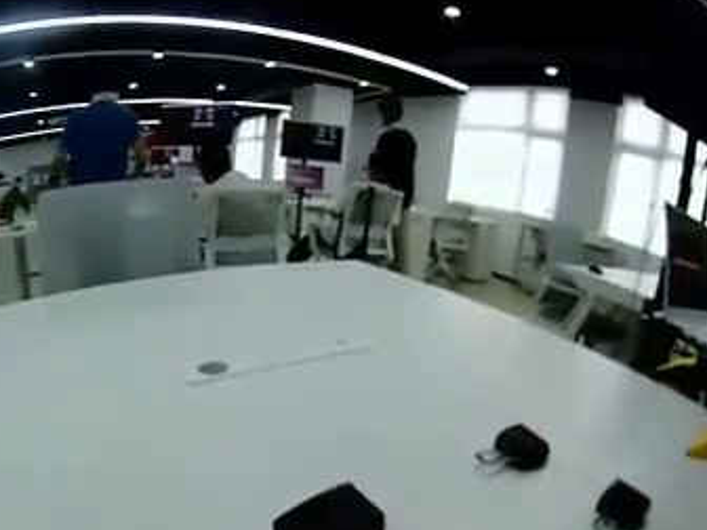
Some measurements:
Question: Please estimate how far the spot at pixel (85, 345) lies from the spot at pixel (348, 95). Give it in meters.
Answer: 6.189

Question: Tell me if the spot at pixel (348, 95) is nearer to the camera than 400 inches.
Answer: Yes.

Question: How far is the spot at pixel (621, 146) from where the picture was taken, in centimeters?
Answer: 389.1

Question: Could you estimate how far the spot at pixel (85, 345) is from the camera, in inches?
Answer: 23.8

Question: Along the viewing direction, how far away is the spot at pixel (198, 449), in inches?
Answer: 15.1

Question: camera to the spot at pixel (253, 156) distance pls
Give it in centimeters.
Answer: 622.1

